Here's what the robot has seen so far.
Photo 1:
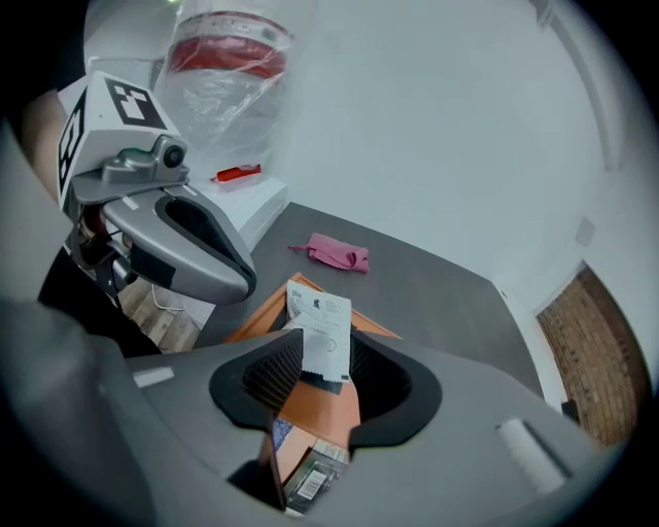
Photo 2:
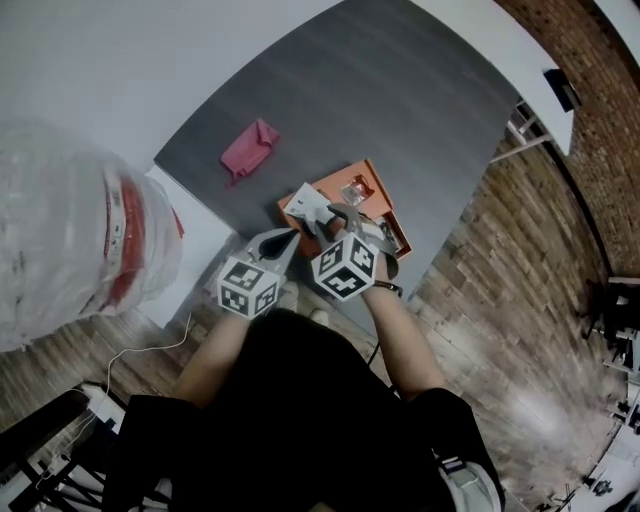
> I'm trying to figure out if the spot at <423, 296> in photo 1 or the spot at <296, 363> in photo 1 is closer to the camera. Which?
Going with the spot at <296, 363> in photo 1.
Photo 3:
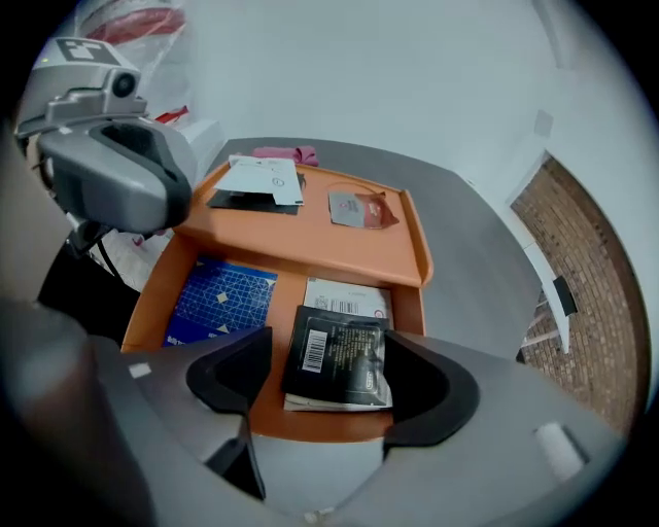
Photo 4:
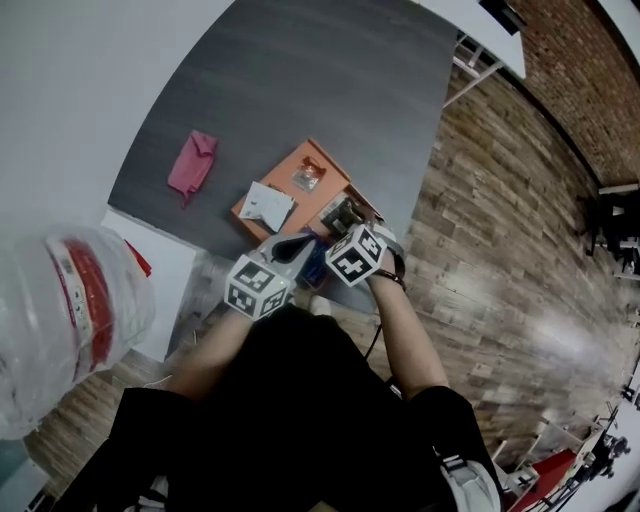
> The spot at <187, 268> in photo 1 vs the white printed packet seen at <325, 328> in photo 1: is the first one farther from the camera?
no
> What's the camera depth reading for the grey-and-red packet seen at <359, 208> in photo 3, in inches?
The camera is 6 inches from the grey-and-red packet seen at <359, 208> in photo 3.
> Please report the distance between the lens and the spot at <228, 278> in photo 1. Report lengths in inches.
3 inches or so.
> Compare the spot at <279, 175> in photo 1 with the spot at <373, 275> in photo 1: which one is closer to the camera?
The spot at <373, 275> in photo 1, I think.
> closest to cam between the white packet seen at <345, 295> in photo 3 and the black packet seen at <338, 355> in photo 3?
The black packet is nearer the lens.
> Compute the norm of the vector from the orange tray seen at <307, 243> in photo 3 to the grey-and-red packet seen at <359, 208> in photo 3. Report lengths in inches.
Around 3 inches, point to point.
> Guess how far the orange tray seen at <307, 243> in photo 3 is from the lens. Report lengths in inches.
The depth is 5 inches.
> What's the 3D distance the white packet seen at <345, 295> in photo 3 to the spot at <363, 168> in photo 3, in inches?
Around 15 inches.
